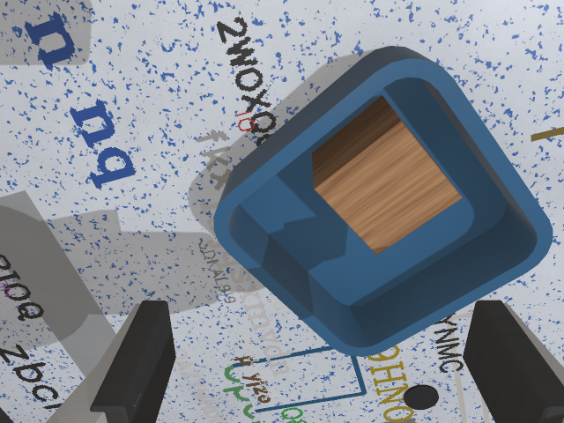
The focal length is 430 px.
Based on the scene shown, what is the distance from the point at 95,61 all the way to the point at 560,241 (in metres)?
0.22

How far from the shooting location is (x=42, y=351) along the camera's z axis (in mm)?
248

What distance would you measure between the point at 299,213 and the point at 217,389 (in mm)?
132

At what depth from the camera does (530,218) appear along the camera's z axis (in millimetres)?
160

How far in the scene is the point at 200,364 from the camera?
24.8 centimetres

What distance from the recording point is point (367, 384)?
25.1 cm

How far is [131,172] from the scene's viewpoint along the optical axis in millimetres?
192

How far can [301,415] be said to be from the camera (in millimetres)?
266

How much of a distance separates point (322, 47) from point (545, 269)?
0.500 feet

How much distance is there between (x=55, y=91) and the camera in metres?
0.18

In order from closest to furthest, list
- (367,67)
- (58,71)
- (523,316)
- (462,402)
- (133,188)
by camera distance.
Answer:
(367,67)
(58,71)
(133,188)
(523,316)
(462,402)

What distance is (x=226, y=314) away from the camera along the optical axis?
22.9cm

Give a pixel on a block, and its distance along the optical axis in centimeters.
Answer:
(381, 177), 14.6 centimeters

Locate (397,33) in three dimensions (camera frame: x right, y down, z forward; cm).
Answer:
(4.3, -6.7, 16.0)

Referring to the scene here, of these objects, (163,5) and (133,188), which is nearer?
(163,5)

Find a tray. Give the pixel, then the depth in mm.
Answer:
[416,267], 207 mm

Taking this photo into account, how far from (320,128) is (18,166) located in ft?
0.46

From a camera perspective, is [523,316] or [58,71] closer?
[58,71]

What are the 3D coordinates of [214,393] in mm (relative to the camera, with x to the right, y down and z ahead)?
(-41, 111, 260)

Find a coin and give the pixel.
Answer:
(420,397)
